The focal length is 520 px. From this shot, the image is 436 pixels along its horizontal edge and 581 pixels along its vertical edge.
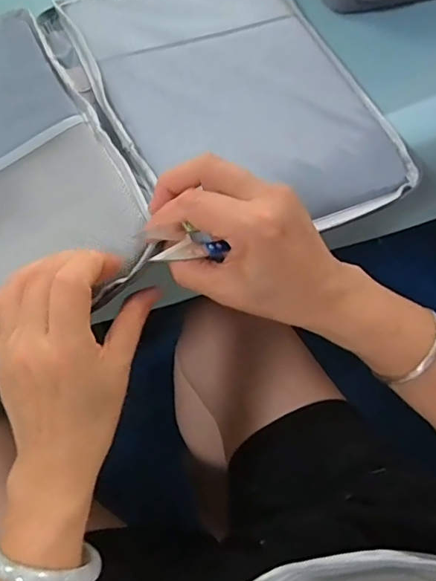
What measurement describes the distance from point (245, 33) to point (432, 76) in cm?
22.1

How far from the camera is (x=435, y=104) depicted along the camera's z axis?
1.829ft

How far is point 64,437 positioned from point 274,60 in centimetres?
34.2

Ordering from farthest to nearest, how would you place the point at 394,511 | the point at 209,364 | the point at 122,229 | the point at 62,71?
the point at 209,364 > the point at 394,511 > the point at 62,71 > the point at 122,229

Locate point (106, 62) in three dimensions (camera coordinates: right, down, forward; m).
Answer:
(-0.090, -0.183, 0.395)

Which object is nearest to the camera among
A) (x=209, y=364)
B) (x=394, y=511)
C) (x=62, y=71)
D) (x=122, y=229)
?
(x=122, y=229)

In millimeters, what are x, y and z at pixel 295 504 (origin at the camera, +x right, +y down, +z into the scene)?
(69, 196, 498)

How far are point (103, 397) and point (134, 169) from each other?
6.57 inches

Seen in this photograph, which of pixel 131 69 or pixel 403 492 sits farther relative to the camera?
pixel 403 492

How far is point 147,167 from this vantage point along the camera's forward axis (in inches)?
14.24

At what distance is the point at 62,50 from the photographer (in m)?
0.398

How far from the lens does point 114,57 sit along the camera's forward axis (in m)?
0.401

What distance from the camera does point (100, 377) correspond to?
27.9 cm

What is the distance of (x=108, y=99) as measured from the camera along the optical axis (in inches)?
15.10

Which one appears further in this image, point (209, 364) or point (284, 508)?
point (209, 364)

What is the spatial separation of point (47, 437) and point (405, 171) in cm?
33.5

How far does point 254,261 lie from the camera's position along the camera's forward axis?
0.962ft

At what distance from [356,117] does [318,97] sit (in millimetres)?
35

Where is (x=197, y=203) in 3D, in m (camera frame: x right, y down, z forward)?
(-0.012, -0.049, 0.285)

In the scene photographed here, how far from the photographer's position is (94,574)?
0.311 meters

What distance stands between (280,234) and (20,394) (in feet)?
0.555

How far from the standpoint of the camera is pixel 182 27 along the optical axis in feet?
1.424

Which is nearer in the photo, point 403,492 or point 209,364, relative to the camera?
point 403,492
